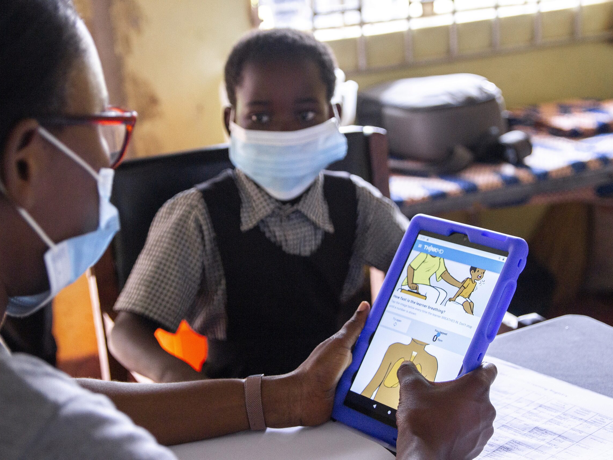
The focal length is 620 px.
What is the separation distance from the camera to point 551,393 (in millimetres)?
785

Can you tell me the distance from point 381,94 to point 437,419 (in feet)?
6.62

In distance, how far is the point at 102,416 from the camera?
17.0 inches

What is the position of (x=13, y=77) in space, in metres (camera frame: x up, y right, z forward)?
(0.12, -0.24, 0.50)

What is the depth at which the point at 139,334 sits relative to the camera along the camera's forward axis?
105 centimetres

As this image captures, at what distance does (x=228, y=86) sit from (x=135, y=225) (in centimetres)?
34

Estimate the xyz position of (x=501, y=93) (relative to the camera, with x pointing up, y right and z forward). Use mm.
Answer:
(621, 886, 2836)

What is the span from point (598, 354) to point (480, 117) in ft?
5.35

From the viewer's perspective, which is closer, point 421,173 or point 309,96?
point 309,96

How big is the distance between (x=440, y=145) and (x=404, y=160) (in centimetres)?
16

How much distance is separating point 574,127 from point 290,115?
192 cm

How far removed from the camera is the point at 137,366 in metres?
1.02

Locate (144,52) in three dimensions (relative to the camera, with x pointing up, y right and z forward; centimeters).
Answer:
(64, -58, 224)

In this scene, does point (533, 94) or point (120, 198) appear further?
point (533, 94)

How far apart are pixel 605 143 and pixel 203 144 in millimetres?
1627

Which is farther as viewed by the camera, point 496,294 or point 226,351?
point 226,351

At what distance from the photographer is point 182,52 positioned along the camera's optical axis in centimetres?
229

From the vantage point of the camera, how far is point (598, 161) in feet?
7.68

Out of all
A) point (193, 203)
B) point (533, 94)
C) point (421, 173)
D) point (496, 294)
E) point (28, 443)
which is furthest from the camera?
point (533, 94)

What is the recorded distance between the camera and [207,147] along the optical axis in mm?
1401

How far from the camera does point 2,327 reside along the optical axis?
174cm

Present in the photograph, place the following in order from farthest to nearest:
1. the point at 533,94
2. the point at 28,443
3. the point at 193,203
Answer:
the point at 533,94 → the point at 193,203 → the point at 28,443

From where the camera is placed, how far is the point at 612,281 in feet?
9.29
